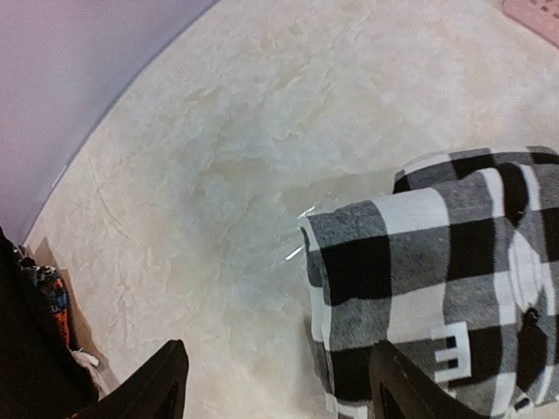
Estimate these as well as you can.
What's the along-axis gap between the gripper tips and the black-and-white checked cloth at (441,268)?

63 mm from the fingertips.

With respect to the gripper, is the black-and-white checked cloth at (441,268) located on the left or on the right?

My answer: right.

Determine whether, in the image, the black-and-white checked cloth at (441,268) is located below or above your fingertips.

The black-and-white checked cloth at (441,268) appears above the fingertips in the image.

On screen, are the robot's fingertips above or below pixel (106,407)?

The robot's fingertips appear above pixel (106,407) in the picture.

